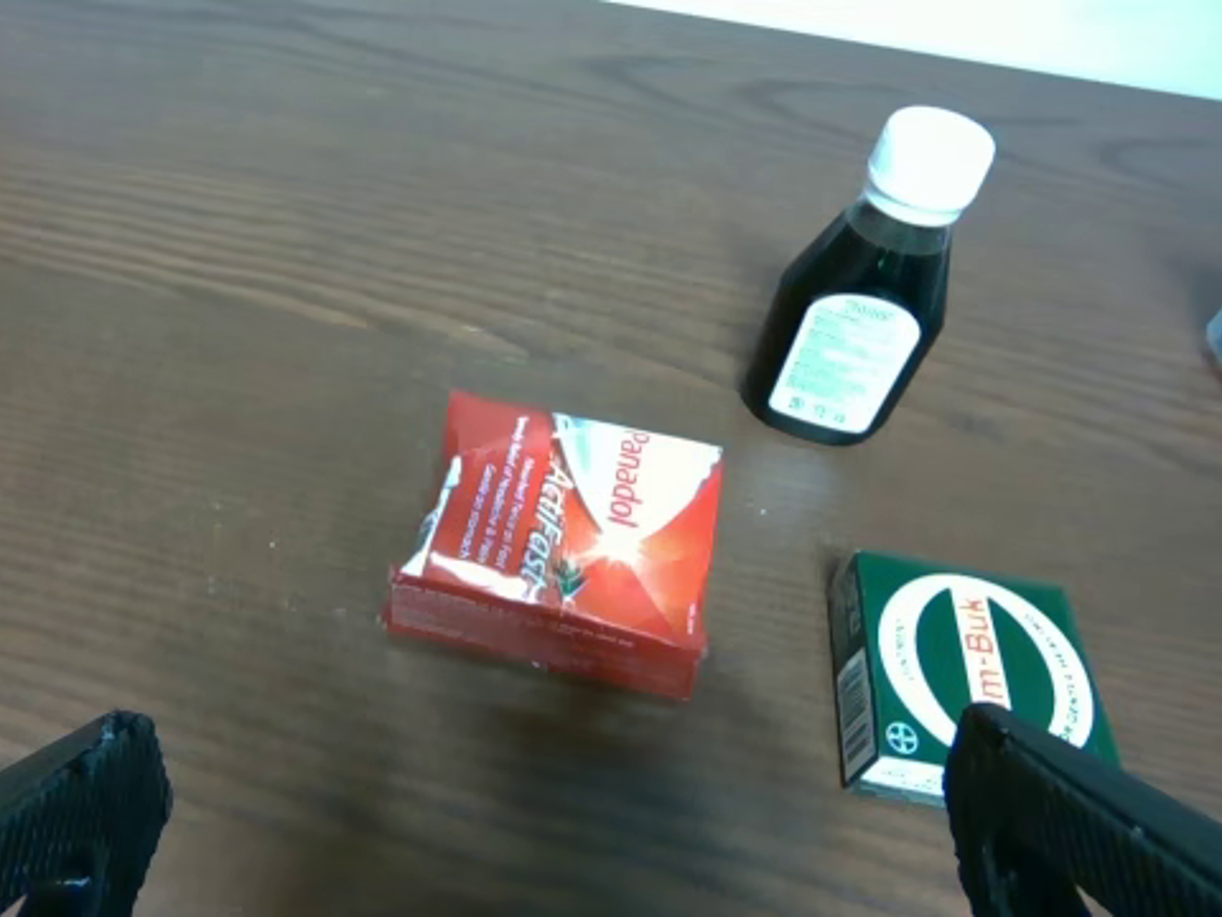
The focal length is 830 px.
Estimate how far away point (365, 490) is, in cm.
26.7
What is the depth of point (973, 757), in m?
0.091
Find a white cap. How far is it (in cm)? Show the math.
Pixel: (933, 151)
Endpoints: (902, 218), (954, 113)
Size in pixels = √((954 − 902)² + (218 − 113)²) = 117 px
Actual size ≈ 3.3 cm
Distance = focal length × actual size / size in pixels = 830 × 3.3 / 117 = 23.4 cm
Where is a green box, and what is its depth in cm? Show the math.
Pixel: (950, 635)
Endpoints: (837, 683), (1083, 660)
Size in pixels = √((1083 − 837)² + (683 − 660)²) = 247 px
Actual size ≈ 6.4 cm
Distance = focal length × actual size / size in pixels = 830 × 6.4 / 247 = 21.5 cm
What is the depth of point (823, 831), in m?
0.211
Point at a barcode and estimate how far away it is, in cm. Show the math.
Pixel: (854, 711)
Endpoints: (850, 661), (860, 768)
Size in pixels = √((860 − 850)² + (768 − 661)²) = 107 px
Actual size ≈ 2.8 cm
Distance = focal length × actual size / size in pixels = 830 × 2.8 / 107 = 21.7 cm
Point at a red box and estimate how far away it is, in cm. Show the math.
Pixel: (556, 574)
Endpoints: (430, 513), (706, 574)
Size in pixels = √((706 − 430)² + (574 − 513)²) = 283 px
Actual size ≈ 7.6 cm
Distance = focal length × actual size / size in pixels = 830 × 7.6 / 283 = 22.3 cm
